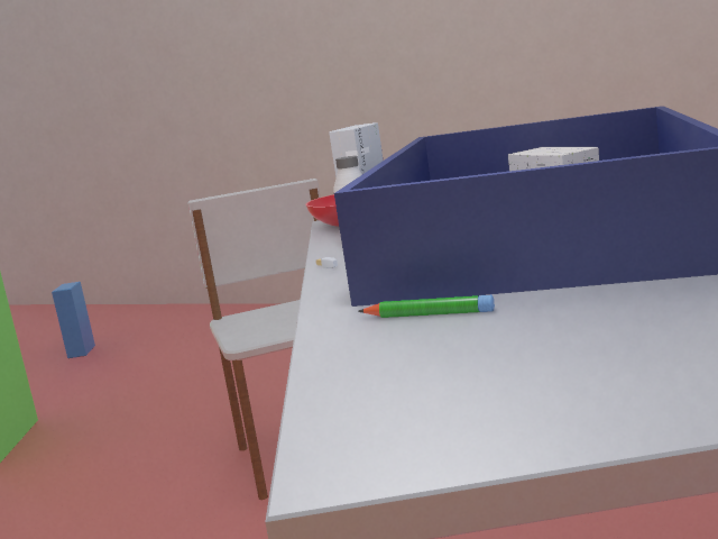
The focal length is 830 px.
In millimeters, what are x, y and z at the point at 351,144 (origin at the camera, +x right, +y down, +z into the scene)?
(-10, -175, 1154)

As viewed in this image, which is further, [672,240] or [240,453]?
[240,453]

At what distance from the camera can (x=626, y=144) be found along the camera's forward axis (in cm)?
132.2

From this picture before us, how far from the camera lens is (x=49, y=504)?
2.61m

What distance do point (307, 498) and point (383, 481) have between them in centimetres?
4.4

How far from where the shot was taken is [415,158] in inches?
50.17

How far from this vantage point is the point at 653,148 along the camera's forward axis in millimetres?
1315

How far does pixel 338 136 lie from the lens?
1.16 metres

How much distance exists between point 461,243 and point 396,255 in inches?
2.66

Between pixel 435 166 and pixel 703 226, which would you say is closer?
pixel 703 226

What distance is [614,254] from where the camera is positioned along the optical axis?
31.18 inches

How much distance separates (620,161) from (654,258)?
100mm

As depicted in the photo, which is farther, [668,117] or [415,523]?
[668,117]

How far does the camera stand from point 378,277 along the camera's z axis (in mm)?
849

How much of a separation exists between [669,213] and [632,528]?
1.43 m

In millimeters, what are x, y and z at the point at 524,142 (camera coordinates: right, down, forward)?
(274, -211, 1356)

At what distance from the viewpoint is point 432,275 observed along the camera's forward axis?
0.84 m
